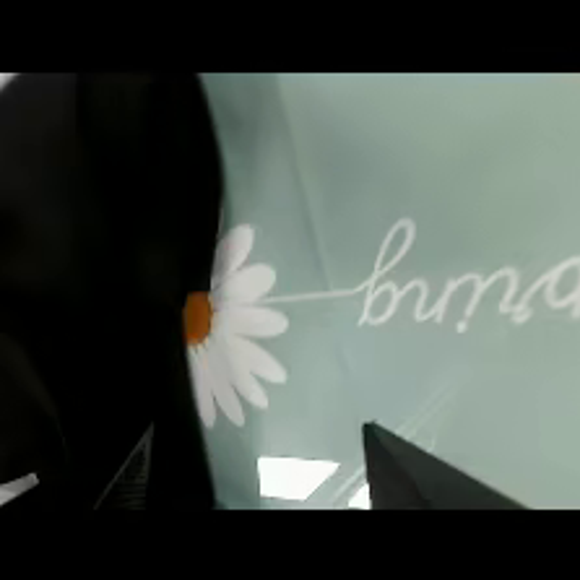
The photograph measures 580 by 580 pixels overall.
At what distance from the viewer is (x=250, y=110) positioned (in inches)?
9.91

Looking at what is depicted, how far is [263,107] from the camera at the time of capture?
24.8 cm

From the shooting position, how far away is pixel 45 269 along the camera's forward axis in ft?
1.021

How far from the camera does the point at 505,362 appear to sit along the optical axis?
0.714 feet

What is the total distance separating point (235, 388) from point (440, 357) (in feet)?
0.373

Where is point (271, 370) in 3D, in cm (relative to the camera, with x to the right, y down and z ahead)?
(-0.9, 3.8, 28.0)

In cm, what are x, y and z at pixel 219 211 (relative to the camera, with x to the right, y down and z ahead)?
(-3.2, -3.6, 27.4)

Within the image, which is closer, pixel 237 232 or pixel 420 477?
pixel 420 477

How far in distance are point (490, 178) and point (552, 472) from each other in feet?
0.354

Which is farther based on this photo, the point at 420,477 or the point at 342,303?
the point at 342,303

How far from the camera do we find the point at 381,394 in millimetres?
250

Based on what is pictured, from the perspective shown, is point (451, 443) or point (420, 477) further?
point (451, 443)

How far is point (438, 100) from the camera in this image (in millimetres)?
210

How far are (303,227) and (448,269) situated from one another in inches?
2.48

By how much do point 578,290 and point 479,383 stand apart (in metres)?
0.048

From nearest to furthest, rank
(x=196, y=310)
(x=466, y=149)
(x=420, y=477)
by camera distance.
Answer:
(x=420, y=477) → (x=466, y=149) → (x=196, y=310)

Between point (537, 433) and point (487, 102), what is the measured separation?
116mm

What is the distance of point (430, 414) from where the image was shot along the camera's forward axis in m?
0.240

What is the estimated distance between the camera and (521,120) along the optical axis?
0.649 feet

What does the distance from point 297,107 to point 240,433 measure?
0.164 m

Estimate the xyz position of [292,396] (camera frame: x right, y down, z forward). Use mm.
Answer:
(1, 50, 279)

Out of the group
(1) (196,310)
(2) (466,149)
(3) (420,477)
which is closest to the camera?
(3) (420,477)

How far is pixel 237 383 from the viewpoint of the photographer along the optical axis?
0.984 feet
